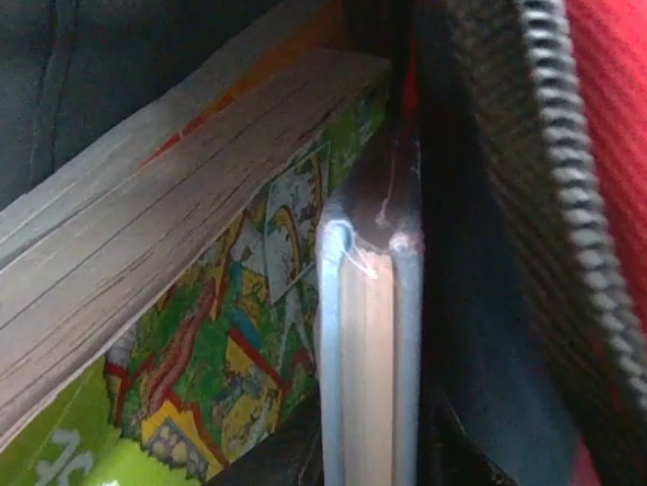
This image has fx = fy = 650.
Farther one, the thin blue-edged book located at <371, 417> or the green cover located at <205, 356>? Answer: The farther one is the green cover.
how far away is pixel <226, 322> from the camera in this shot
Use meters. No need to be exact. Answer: Its depth is about 0.16 m.
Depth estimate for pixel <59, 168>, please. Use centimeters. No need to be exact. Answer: Close to 17 cm.
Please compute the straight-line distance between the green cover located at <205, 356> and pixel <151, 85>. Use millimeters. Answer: Around 80 mm, point to point.
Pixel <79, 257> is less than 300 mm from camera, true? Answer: yes
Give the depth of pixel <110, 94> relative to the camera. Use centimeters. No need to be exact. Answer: Depth: 18 cm.
